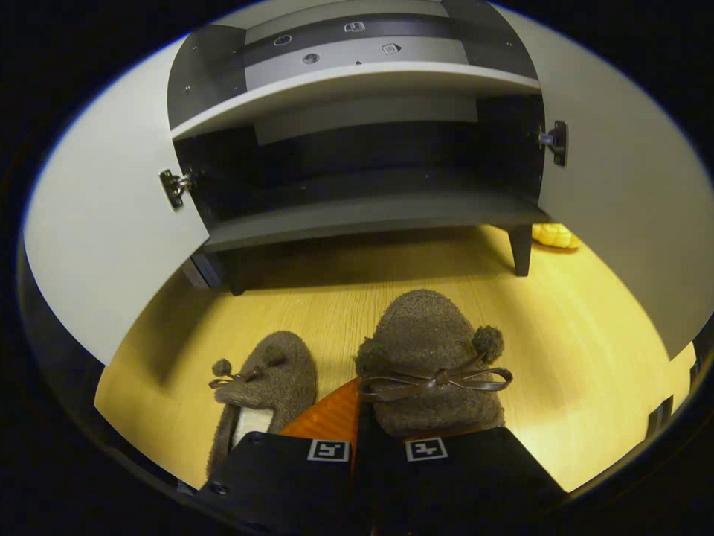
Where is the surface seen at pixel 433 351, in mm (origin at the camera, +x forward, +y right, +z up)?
(113, 40, -50)

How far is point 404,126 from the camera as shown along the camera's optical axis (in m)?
0.409

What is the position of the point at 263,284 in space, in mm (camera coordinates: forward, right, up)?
(393, -164, -32)

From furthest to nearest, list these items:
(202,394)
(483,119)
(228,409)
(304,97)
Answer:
(483,119) → (304,97) → (202,394) → (228,409)

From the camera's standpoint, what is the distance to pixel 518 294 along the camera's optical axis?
278 mm

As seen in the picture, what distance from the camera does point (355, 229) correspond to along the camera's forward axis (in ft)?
0.873

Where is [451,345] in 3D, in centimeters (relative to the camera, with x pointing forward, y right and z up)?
(11.6, 5.1, -4.7)

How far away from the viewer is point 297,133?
1.416 ft

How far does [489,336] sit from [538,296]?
24.6 centimetres

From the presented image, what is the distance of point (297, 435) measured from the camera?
7.2 centimetres

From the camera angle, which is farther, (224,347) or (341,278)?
(341,278)

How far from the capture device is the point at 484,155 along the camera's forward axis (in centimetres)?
35.3

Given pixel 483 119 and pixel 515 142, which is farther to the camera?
pixel 483 119

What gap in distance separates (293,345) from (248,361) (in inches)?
2.07

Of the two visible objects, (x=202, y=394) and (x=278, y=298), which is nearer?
(x=202, y=394)

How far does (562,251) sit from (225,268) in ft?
2.036

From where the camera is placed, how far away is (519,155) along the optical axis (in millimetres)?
233

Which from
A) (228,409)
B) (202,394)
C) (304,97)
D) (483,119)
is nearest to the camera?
(228,409)

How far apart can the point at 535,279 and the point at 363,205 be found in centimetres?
29.1

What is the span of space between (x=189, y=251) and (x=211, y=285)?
175 mm

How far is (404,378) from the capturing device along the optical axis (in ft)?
0.320

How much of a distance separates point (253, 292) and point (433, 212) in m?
0.317

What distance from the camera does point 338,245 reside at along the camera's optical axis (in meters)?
0.459
